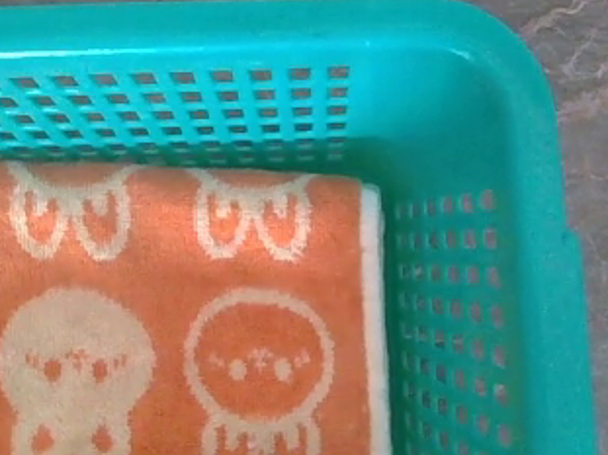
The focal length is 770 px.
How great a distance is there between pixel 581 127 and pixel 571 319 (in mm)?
129

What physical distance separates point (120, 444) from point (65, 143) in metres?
0.098

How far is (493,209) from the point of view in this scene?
204 millimetres

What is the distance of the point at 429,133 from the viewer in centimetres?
24.1

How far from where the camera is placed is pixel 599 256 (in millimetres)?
293

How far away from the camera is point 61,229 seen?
0.837 feet

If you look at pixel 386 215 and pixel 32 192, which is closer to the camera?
pixel 32 192

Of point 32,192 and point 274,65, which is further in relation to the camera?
point 32,192

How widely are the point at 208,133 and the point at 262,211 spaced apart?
3.1 cm

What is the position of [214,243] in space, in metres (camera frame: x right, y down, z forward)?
(-0.029, 0.005, 0.255)

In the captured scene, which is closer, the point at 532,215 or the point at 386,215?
the point at 532,215

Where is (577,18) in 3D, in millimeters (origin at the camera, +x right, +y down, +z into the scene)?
(110, -84, 295)

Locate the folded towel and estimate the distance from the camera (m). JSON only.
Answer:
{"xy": [57, 354], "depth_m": 0.259}

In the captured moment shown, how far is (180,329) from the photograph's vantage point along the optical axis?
260mm

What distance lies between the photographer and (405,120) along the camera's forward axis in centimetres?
23.8

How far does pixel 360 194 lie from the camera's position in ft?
0.830

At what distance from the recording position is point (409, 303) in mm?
272

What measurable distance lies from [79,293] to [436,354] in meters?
0.118
